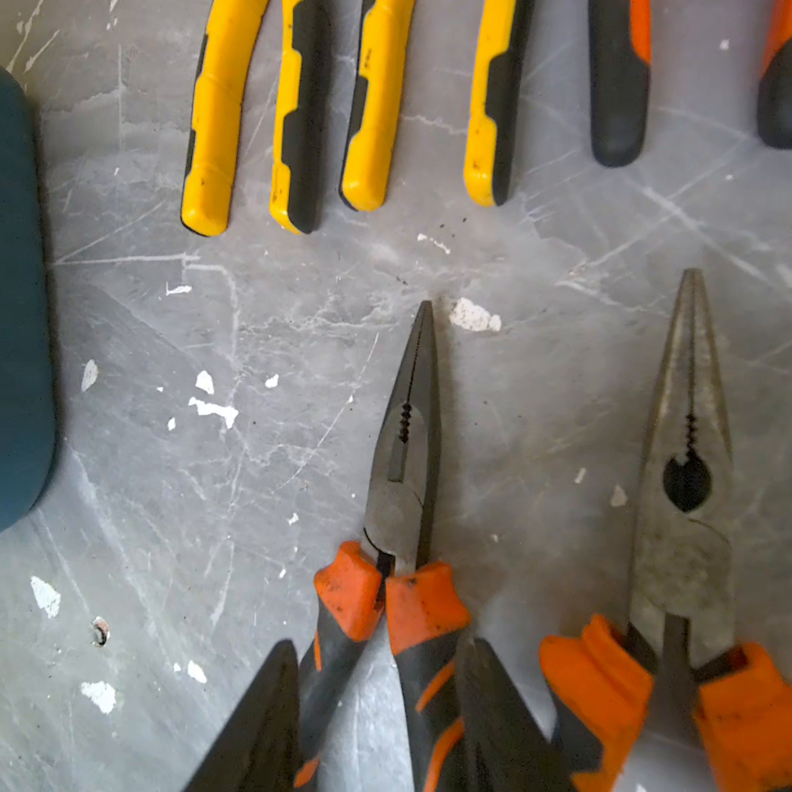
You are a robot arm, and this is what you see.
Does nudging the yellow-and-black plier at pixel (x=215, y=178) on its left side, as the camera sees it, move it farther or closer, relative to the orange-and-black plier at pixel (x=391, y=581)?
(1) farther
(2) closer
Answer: 2
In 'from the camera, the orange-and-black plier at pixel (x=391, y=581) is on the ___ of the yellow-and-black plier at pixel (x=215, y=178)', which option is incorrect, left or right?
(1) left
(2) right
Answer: 1
